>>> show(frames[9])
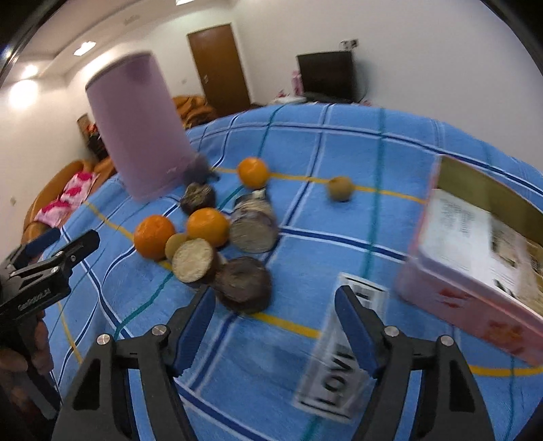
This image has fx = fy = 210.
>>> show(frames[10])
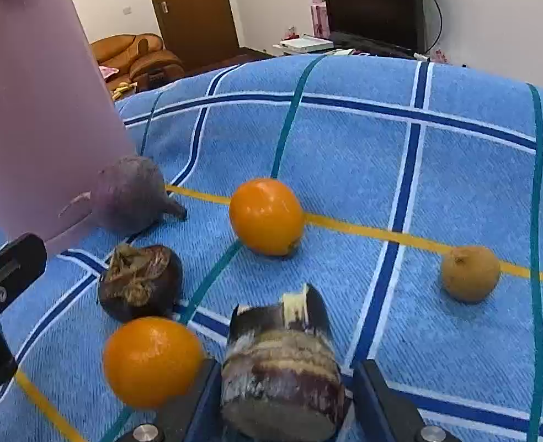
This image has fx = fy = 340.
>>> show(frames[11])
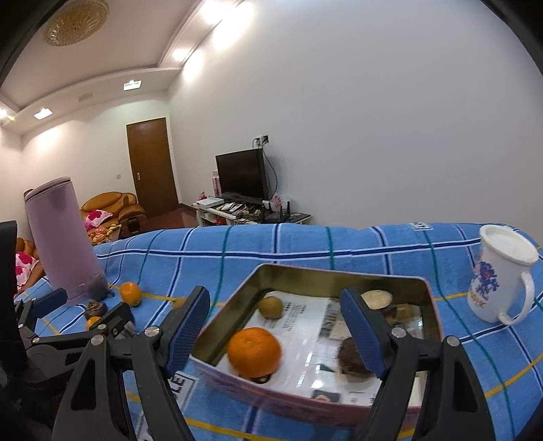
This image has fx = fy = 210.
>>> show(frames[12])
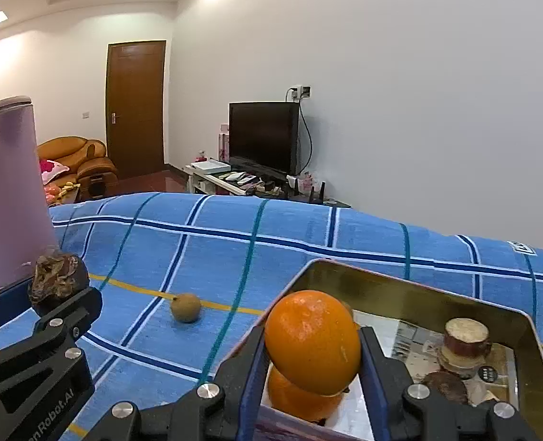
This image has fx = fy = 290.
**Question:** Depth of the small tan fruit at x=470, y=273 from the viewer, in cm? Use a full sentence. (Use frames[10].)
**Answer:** The small tan fruit at x=470, y=273 is at a depth of 12.2 cm.

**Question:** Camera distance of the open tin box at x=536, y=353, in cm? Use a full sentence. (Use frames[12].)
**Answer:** From the lens, the open tin box at x=536, y=353 is about 12.8 cm away.

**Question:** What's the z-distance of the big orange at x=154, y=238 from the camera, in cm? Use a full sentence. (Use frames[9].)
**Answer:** In camera coordinates, the big orange at x=154, y=238 has a depth of 17.7 cm.

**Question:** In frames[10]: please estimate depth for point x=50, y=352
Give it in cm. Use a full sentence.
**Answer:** From the lens, point x=50, y=352 is about 14.1 cm away.

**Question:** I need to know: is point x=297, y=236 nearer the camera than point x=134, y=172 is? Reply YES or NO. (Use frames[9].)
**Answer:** YES

